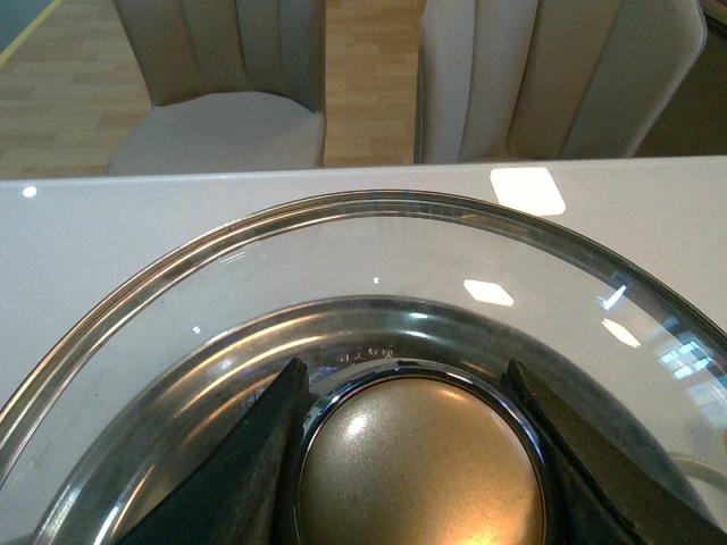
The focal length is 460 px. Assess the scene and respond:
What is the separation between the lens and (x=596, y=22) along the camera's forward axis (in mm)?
785

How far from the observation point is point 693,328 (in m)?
0.156

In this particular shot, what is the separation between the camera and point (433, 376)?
0.084 meters

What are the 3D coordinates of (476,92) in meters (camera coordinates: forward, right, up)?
(0.865, 0.219, 0.358)

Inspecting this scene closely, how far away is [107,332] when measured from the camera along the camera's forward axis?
15.8 cm

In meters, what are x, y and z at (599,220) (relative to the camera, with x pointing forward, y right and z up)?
(0.472, 0.248, 0.061)

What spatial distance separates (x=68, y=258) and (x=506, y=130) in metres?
0.826

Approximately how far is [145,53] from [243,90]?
24.8cm

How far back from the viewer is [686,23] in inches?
28.36

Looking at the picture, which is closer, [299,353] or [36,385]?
[36,385]

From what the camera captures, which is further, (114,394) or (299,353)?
(299,353)

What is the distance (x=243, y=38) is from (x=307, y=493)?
1.267 m

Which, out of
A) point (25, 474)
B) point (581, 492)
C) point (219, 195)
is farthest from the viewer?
point (219, 195)

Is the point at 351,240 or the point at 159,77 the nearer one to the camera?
the point at 351,240

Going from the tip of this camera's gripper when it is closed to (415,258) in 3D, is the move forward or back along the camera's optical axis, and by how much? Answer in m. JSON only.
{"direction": "forward", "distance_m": 0.100}

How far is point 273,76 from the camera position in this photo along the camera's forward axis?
1166mm

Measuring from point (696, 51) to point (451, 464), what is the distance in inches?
36.91

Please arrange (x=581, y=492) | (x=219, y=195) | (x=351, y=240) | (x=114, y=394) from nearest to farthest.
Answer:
(x=581, y=492), (x=114, y=394), (x=351, y=240), (x=219, y=195)

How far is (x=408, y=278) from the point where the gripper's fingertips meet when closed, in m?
0.106

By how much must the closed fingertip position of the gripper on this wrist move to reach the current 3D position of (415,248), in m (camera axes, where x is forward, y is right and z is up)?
(0.098, 0.014, 0.035)

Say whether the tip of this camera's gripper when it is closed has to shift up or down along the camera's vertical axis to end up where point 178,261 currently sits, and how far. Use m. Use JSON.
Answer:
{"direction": "up", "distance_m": 0.028}

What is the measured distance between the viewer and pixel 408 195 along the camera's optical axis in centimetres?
19.4

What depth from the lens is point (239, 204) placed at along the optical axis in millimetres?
483

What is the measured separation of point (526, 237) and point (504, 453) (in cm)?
12.9

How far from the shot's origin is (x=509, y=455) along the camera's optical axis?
3.02 inches

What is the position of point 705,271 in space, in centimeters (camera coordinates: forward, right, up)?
(42.9, 32.8, 0.7)

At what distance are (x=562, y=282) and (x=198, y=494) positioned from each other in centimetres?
16.6
